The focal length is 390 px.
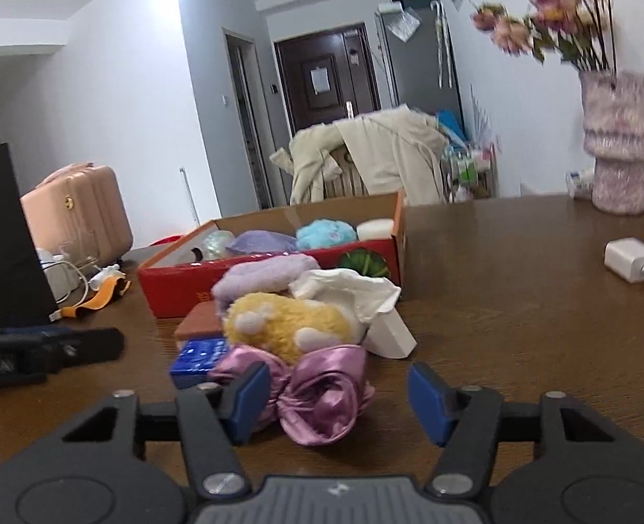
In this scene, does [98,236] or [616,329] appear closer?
[616,329]

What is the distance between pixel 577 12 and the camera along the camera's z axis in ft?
1.27

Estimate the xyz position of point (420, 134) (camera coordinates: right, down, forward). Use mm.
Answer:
(295, -392, 1119)

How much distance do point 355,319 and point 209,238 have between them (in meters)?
0.33

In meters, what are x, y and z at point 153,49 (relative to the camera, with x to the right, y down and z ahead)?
(-1.345, -1.682, 2.537)

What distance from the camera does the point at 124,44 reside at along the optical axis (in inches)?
100.52

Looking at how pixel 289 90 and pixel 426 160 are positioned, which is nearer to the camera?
pixel 426 160

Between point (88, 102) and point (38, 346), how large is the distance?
3.56m

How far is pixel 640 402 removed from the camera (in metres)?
0.18

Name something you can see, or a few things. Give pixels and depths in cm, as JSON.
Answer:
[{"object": "pink satin bow", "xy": [318, 392], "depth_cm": 21.8}, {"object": "lavender towel", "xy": [266, 275], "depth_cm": 32.5}, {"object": "white charger", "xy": [632, 259], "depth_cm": 30.1}, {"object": "yellow plush toy", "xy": [287, 322], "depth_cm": 28.0}]

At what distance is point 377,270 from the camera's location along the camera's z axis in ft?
1.23

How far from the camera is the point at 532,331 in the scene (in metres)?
0.29

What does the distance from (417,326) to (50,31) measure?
3.98m

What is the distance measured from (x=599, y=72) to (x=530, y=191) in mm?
943

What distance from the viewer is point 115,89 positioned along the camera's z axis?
2.72 meters

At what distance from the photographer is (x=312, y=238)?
1.746 ft

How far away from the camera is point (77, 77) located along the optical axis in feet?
8.97
